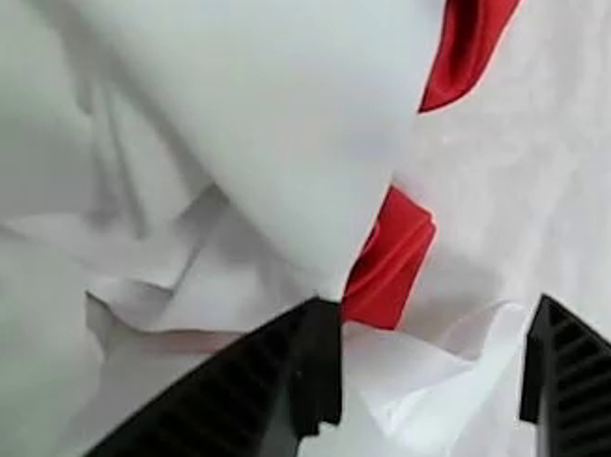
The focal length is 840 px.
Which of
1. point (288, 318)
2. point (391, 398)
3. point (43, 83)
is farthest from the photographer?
point (391, 398)

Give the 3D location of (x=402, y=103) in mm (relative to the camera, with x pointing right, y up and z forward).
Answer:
(14, 18, 117)

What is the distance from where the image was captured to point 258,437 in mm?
101

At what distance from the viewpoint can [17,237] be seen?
0.408 feet

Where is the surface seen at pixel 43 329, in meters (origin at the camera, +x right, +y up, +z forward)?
(-0.038, -0.014, 0.126)

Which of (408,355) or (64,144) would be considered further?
(408,355)

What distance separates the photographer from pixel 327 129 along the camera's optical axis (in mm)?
109

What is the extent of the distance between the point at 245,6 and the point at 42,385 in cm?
6.6

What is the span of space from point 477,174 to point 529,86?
0.065 feet

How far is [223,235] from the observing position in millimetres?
132

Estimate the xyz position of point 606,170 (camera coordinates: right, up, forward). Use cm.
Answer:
(5.9, 1.1, 16.1)

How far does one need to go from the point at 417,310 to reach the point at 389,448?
3.4 centimetres

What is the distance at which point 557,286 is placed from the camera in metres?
0.17

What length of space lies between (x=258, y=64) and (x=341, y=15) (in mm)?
13

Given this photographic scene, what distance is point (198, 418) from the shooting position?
0.341 feet

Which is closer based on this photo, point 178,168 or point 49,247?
point 178,168

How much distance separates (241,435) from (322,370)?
0.02m

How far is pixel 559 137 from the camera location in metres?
0.16

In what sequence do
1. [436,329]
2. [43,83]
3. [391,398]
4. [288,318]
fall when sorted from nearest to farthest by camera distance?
[43,83]
[288,318]
[391,398]
[436,329]

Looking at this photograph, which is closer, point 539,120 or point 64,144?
point 64,144

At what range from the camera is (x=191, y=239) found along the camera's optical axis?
0.433 ft

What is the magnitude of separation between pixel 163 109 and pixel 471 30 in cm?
5.6

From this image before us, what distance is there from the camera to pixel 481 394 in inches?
6.75
